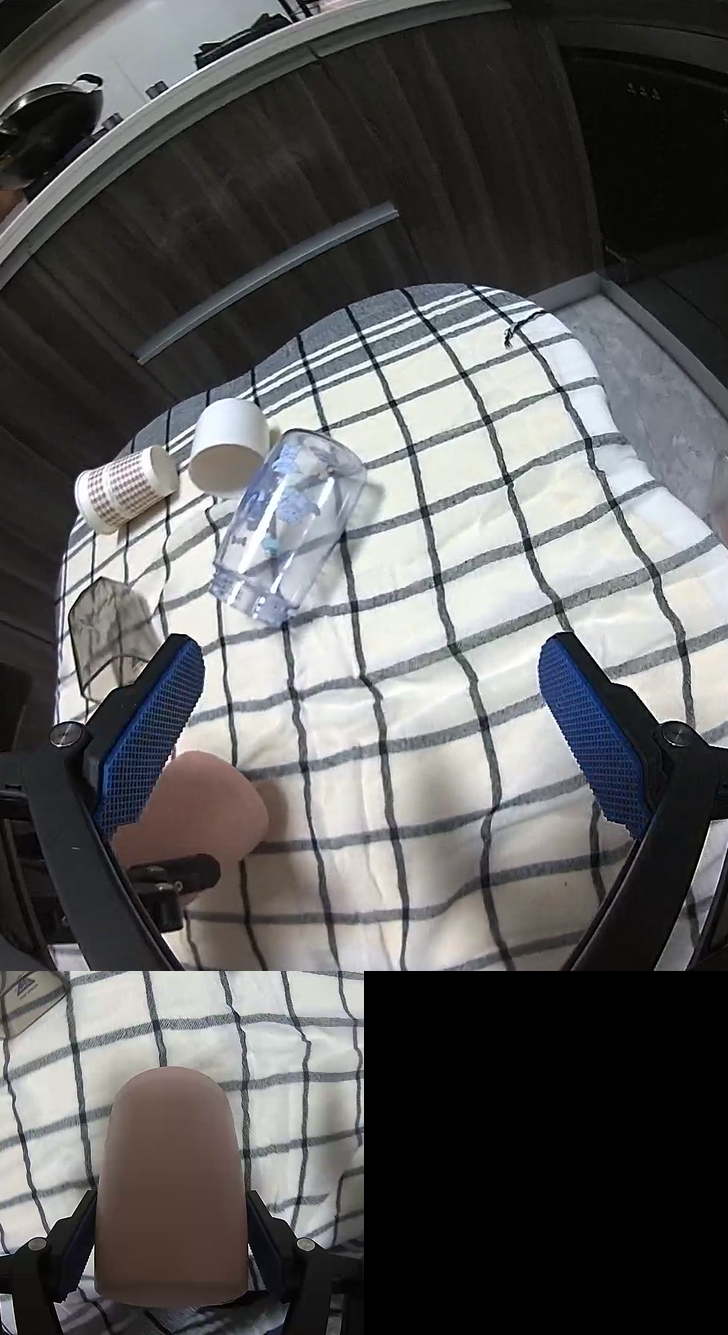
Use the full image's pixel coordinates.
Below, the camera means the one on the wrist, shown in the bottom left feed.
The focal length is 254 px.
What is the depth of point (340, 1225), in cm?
20.3
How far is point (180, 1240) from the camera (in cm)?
7.8
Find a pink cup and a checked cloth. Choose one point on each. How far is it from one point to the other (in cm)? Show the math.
Pink cup: pixel (170, 1189), depth ≈ 8.9 cm
Checked cloth: pixel (318, 1107), depth ≈ 17.9 cm
Difference across the image ≈ 12.5 cm
Depth difference = 17.9 − 8.9 = 9.0 cm
Distance = √(difference across the image² + depth difference²) = √(12.5² + 9.0²) = 15.4 cm
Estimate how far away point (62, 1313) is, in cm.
19.9
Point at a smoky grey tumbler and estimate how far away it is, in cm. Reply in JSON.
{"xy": [8, 973], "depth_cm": 14.7}
